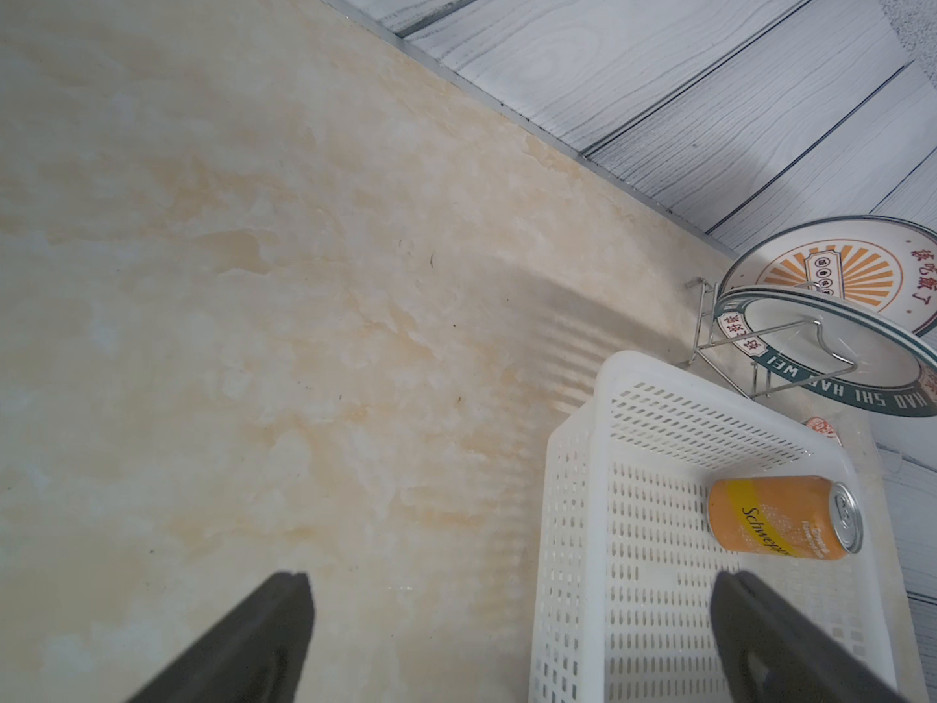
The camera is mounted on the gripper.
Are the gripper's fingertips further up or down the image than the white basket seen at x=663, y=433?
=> Down
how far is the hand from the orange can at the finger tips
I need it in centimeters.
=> 37.7cm
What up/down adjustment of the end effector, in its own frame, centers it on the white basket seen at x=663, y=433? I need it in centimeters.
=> Down 15.6cm
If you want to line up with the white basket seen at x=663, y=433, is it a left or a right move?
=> Right
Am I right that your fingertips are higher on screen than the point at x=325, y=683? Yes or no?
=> Yes
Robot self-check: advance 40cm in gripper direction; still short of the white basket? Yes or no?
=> No
